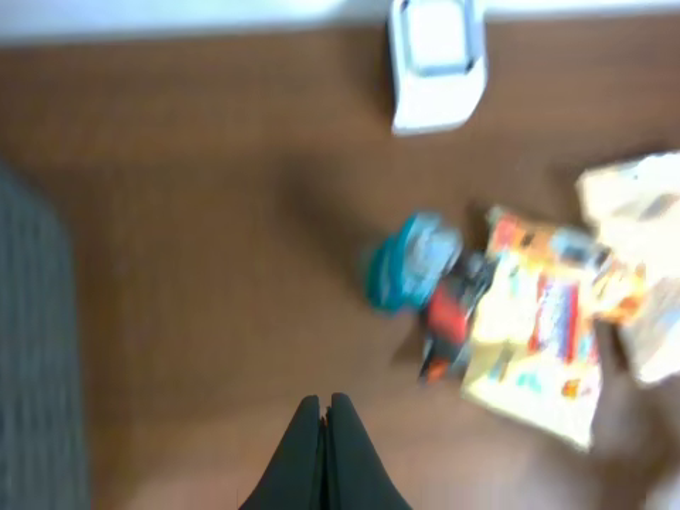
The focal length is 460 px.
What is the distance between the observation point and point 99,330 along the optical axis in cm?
45.5

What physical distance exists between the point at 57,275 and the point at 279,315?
0.701 ft

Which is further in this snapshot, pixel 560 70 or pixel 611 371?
pixel 560 70

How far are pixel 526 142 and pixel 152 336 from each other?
1.513ft

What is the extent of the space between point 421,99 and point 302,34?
0.564ft

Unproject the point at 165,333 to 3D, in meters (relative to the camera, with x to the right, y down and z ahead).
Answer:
(-0.177, 0.079, 0.460)

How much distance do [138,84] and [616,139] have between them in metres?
0.554

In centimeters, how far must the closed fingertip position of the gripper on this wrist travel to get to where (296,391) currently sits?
38.2

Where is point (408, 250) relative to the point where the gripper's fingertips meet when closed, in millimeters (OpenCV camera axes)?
(53, -38, 246)

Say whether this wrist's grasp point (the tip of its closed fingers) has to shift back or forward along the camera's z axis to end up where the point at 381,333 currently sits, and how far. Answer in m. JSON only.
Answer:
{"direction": "forward", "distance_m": 0.383}

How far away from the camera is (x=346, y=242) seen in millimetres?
492

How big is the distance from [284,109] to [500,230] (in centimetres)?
26.9

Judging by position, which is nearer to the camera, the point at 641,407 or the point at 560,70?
the point at 641,407

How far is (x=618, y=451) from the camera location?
0.477 meters

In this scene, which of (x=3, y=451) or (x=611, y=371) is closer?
(x=3, y=451)

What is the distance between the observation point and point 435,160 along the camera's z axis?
518 mm

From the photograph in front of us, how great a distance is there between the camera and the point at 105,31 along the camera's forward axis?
20.18 inches

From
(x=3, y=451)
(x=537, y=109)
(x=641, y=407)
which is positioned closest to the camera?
(x=3, y=451)

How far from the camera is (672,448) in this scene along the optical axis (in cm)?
48.3

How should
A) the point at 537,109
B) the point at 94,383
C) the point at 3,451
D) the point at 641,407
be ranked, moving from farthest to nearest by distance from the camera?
the point at 537,109 → the point at 641,407 → the point at 94,383 → the point at 3,451

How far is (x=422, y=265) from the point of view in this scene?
1.081 ft

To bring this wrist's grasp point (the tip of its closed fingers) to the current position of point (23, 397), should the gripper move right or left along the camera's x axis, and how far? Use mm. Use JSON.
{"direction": "left", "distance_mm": 228}

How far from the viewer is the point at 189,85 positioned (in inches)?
20.07

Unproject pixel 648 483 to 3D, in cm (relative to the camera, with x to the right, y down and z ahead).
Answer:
(31.6, 23.5, 47.4)

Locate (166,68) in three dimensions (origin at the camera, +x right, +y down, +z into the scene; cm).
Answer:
(-19.5, -21.0, 51.1)

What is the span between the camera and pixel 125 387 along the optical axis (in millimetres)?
447

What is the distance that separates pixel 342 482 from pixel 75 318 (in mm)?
475
